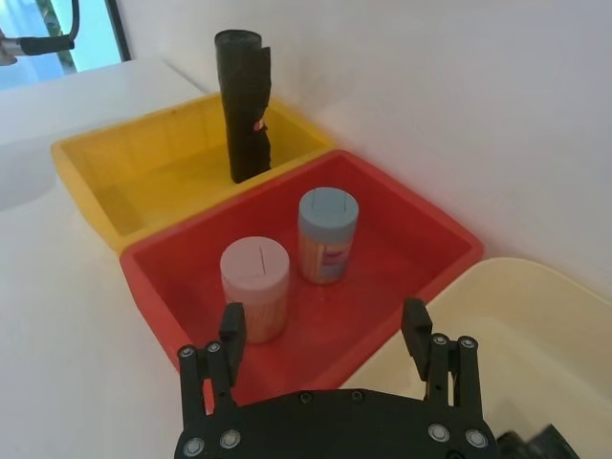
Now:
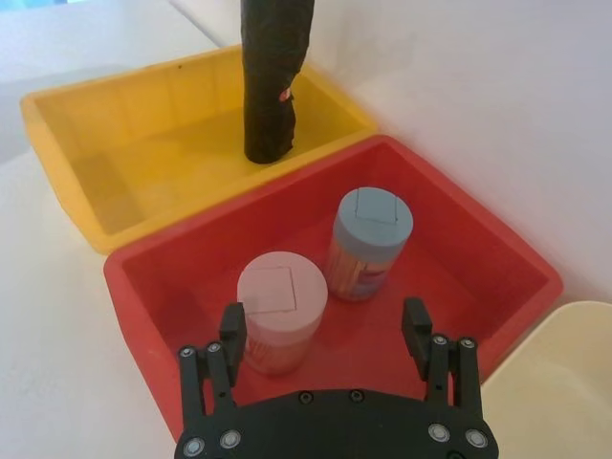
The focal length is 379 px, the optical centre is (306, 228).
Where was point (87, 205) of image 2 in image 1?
[105, 216]
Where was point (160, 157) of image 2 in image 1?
[161, 185]
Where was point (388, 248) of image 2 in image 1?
[339, 229]
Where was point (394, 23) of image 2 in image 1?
[337, 62]
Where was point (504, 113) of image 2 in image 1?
[423, 121]
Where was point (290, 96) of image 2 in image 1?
[263, 126]
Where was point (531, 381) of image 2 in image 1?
[475, 335]
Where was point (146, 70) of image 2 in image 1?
[147, 116]
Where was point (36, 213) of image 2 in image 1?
[62, 236]
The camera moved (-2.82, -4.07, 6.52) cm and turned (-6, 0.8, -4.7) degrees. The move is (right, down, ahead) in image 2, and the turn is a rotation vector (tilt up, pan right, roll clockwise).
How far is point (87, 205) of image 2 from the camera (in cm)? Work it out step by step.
Match in image 1: (105, 216)
Lens distortion: small
Corrected for the turn = (105, 216) rotated by (6, -0.8, 4.7) degrees = (99, 159)
Shift in y = 159 − 205 = -46 px
Pixels from centre = 159 − 228 = -69 px
Depth = (focal length × move down − pixels from centre × move ahead) / shift = (379 × (-4.07) − (-69) × 6.52) / (-46) = (-1542.53 − (-449.88)) / (-46) = -1092.65 / (-46) = 23.8 cm
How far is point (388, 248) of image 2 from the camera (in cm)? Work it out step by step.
Match in image 1: (339, 229)
Lens distortion: small
Corrected for the turn = (339, 229) rotated by (6, -0.8, 4.7) degrees = (335, 192)
Shift in y = 192 − 248 = -56 px
Pixels from centre = 192 − 228 = -36 px
Depth = (focal length × move down − pixels from centre × move ahead) / shift = (379 × (-4.07) − (-36) × 6.52) / (-56) = (-1542.53 − (-234.72)) / (-56) = -1307.81 / (-56) = 23.4 cm
